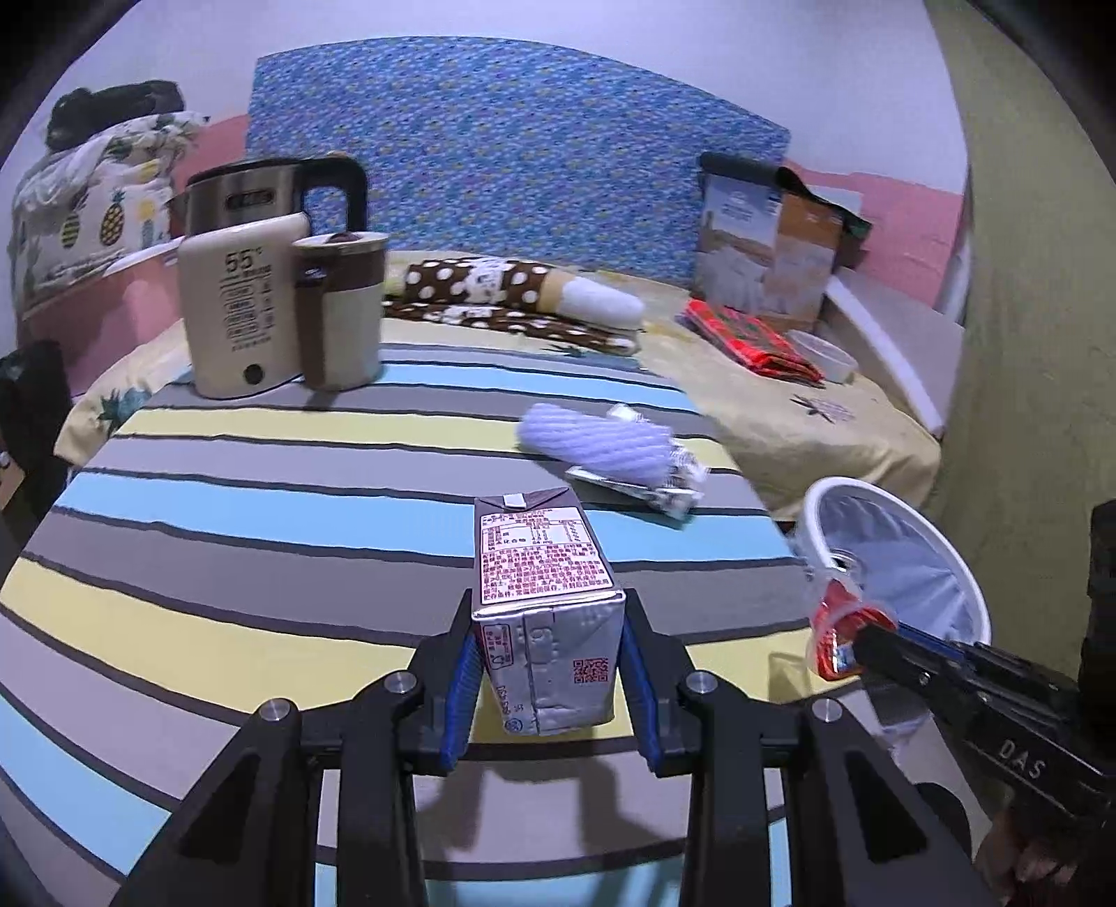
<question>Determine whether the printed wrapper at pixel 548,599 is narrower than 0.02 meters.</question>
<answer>no</answer>
